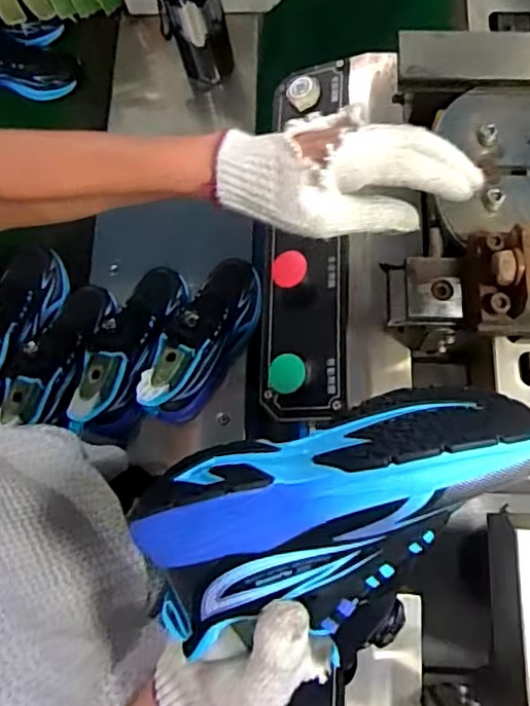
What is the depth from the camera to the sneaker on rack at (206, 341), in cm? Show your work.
Edge pixels: (251, 265), (150, 416)
Real span parallel to the image plane ≈ 23.7 cm
Apparent span = √((251 - 150)² + (416 - 265)²) = 182 px
Focal length ≈ 610 px
Depth = focal length × real span / apparent span = 610 × 23.7 / 182 = 79.4 cm
